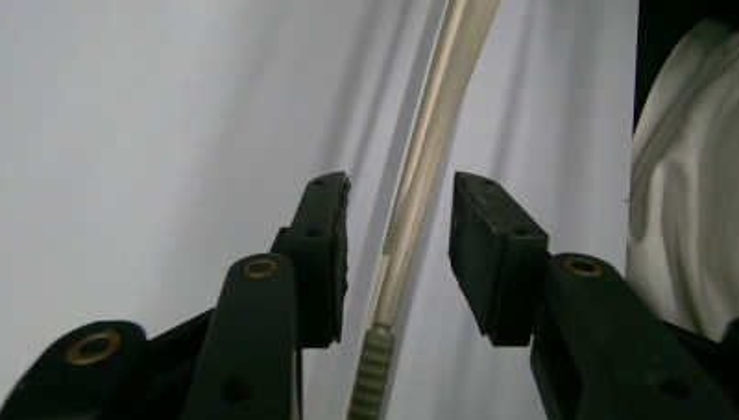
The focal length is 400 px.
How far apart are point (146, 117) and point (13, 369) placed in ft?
0.404

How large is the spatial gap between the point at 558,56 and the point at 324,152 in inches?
5.30

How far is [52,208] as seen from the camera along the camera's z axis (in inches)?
7.44

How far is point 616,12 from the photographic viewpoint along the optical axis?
8.57 inches

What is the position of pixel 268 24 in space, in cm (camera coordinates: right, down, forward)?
(-5.4, -10.0, 21.6)

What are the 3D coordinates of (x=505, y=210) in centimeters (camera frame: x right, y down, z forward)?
(2.9, 0.0, 8.6)

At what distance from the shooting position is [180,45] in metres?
0.213

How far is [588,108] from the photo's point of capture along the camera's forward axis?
0.201 meters

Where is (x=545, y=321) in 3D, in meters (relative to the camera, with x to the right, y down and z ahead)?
(0.033, 0.020, 0.073)

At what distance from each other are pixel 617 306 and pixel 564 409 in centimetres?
1.9

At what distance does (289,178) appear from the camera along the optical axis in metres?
0.192

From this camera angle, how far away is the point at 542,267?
0.252 feet

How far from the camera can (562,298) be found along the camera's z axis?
0.068 meters

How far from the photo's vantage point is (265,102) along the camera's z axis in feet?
0.666

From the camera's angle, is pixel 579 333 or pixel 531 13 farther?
pixel 531 13

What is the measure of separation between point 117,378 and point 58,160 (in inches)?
7.47

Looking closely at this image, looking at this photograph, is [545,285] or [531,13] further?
[531,13]

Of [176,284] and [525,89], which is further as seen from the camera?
[525,89]

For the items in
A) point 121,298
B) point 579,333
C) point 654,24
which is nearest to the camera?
point 579,333

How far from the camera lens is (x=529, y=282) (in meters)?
0.078

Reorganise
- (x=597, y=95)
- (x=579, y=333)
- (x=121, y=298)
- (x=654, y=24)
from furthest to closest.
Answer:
(x=654, y=24) > (x=597, y=95) > (x=121, y=298) > (x=579, y=333)

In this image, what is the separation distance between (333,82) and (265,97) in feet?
0.117

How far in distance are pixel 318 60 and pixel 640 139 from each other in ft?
0.696
